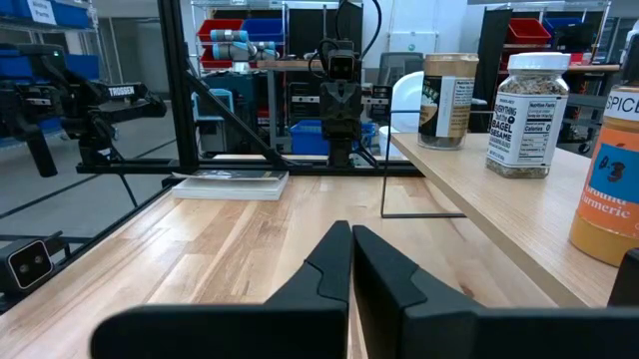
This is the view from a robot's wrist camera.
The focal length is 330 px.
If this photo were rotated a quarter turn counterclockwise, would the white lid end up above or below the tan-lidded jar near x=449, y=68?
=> above
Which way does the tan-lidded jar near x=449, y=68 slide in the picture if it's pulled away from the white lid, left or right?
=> left
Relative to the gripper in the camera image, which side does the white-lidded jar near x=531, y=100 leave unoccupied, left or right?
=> left
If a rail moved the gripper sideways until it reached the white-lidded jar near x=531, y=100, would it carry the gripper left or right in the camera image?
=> right
